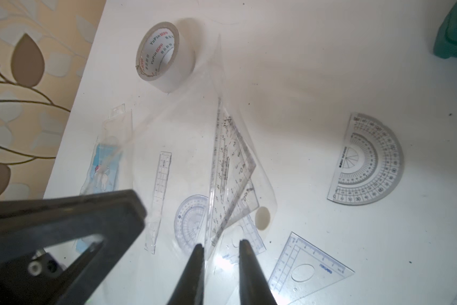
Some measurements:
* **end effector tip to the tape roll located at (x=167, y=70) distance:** 26.6 cm
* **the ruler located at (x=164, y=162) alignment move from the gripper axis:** left 9.7 cm; down 7.1 cm
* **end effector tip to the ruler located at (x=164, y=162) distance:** 24.6 cm
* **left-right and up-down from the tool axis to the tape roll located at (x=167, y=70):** left 8.1 cm; up 6.8 cm
